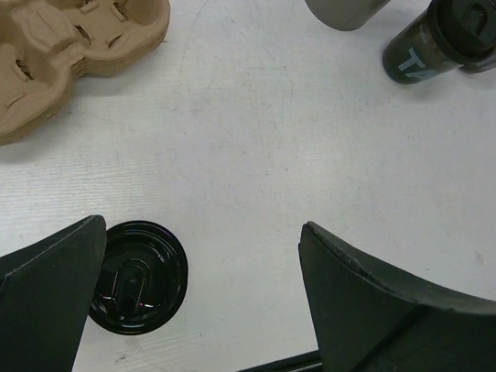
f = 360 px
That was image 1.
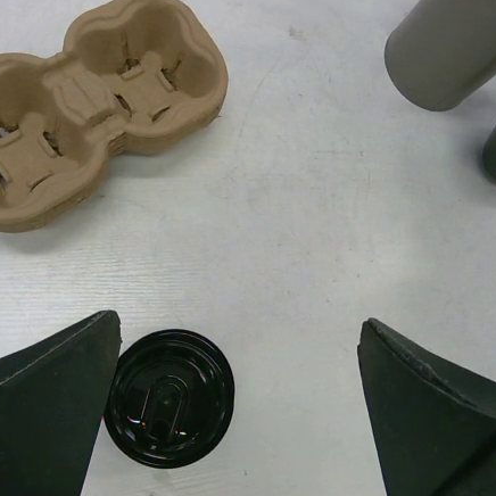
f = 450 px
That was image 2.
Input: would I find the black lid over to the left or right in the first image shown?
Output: left
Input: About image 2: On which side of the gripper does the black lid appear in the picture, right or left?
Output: left
